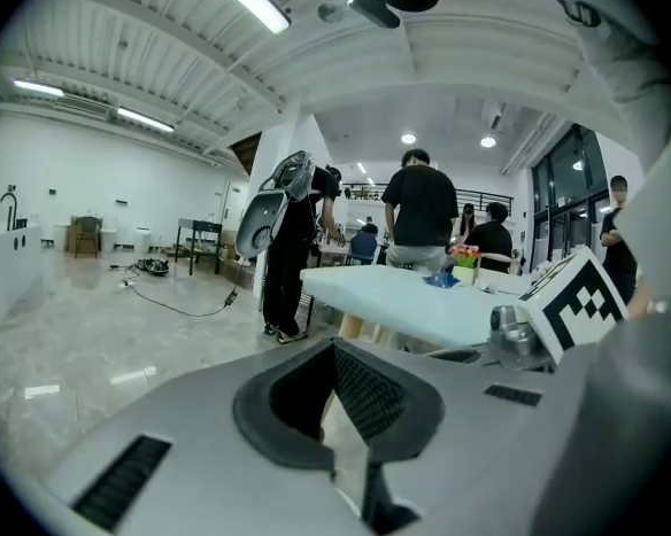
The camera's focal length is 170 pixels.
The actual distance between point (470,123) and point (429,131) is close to 1.50 meters.
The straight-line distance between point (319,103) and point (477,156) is 6.94 meters.
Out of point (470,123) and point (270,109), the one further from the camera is point (470,123).
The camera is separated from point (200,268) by 2.67 meters.
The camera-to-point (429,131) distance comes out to 4.73 meters.
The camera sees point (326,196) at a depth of 1.23 meters.
